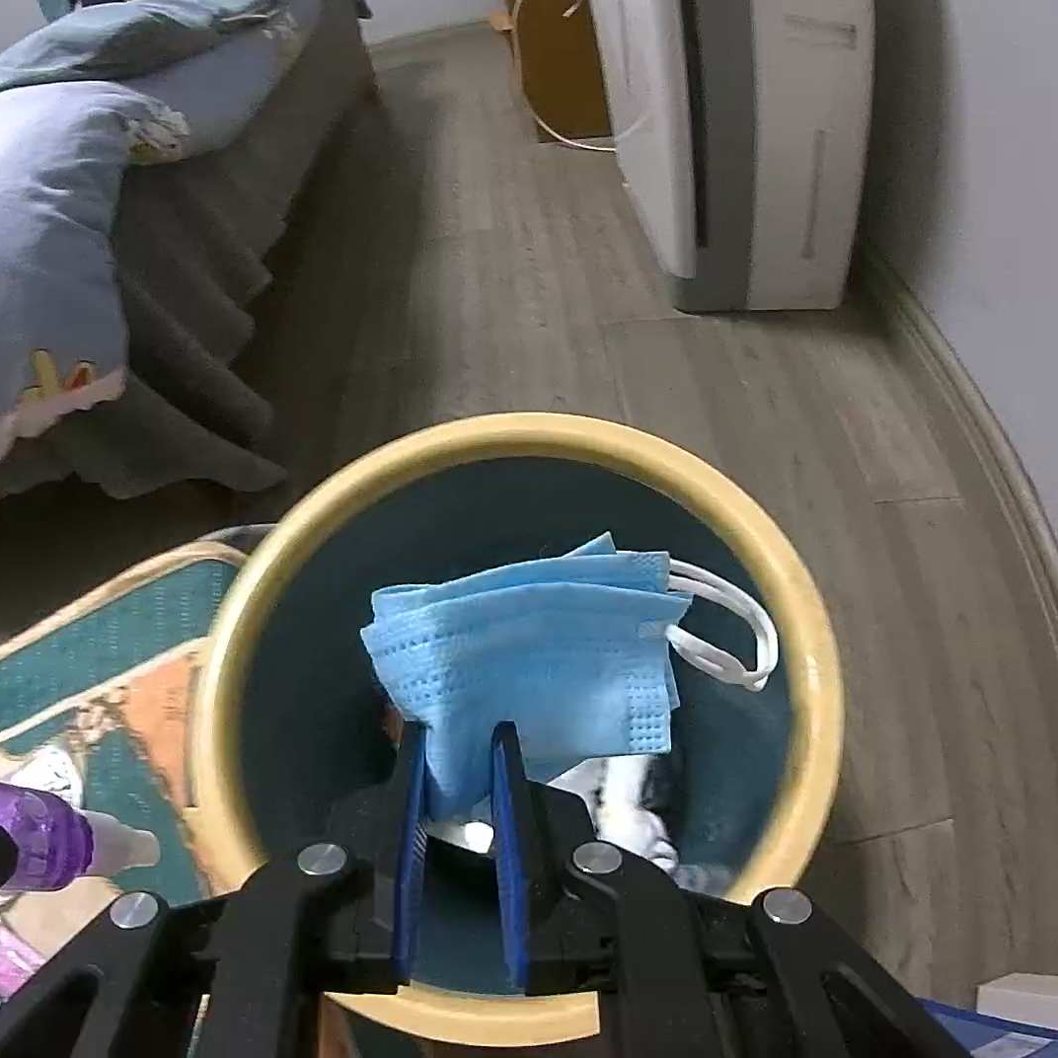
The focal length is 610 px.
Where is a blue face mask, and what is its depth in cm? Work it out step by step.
Location: (563, 644)
Edge pixels: (545, 559), (606, 754)
Span in pixels = √((606 - 545)² + (754 - 559)²) = 204 px
Physical span ≈ 4.3 cm
Distance = focal length × physical span / span in pixels = 610 × 4.3 / 204 = 12.9 cm
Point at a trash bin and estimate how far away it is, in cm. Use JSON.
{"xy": [458, 497], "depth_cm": 29.6}
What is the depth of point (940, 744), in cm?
37.5
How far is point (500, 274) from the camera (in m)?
0.756
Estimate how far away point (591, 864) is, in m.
0.077
